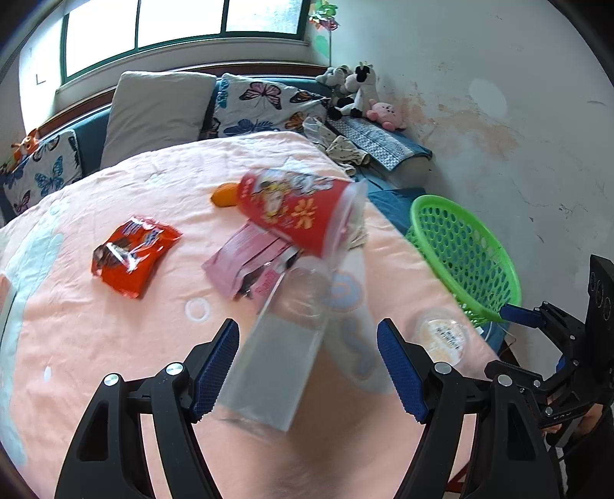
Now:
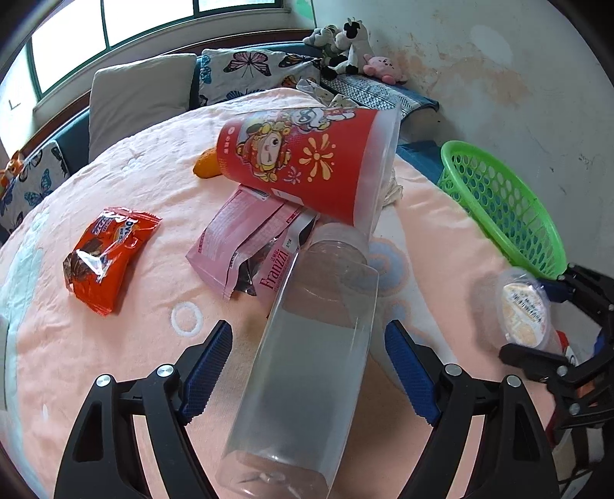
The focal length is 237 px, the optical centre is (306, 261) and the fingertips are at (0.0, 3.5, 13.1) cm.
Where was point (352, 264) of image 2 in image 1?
[320, 287]
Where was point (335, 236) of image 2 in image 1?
[310, 266]
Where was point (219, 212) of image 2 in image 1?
[231, 238]
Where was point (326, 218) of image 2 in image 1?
[307, 252]
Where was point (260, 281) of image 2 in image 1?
[255, 290]
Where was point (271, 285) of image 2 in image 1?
[262, 293]
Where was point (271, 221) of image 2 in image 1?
[268, 249]
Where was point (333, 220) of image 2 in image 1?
[311, 255]
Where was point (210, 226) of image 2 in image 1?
[224, 247]
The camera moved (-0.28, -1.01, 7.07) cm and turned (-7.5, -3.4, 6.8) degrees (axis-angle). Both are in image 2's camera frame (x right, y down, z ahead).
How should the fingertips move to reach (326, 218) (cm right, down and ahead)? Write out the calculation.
In image 1: (307, 252)
Lens distortion: small
With the camera's turn undone = (307, 252) rotated by (7.5, 3.4, -6.8) degrees = (318, 220)
Shift in x = 318 - 326 = -8 px, too small to triangulate
Depth by eye ~ 15.1 cm
Right of the camera = (x - centre x) * depth / focal length = (326 - 306) * 15.1 / 237 = 1.3 cm
Down from the camera = (y - centre y) * depth / focal length = (218 - 261) * 15.1 / 237 = -2.7 cm
From the fingertips = (right, down, depth) - fingertips = (1.3, -2.7, 15.1) - (0.0, 3.5, 13.1) = (1.3, -6.2, 2.0) cm
Would the fingertips close on that exact spot? no
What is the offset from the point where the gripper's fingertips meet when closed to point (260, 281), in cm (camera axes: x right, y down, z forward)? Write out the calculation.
In image 1: (255, 290)
Lens distortion: small
With the camera's turn undone = (255, 290) rotated by (7.5, 3.4, -6.8) degrees = (272, 264)
Shift in y = 264 - 281 = -17 px
Pixels from centre = 264 - 261 = 3 px
Depth = (focal length * move down - pixels from centre * move ahead) / shift = (237 * (-1.01) - 3 * 7.07) / (-17) = (-239.37 - 21.21) / (-17) = -260.58 / (-17) = 15.3 cm
Right of the camera = (x - centre x) * depth / focal length = (260 - 306) * 15.3 / 237 = -3.0 cm
Down from the camera = (y - centre y) * depth / focal length = (281 - 261) * 15.3 / 237 = 1.3 cm
From the fingertips = (right, down, depth) - fingertips = (-3.0, 1.3, 15.3) - (0.0, 3.5, 13.1) = (-3.0, -2.2, 2.2) cm
Would the fingertips close on that exact spot? no
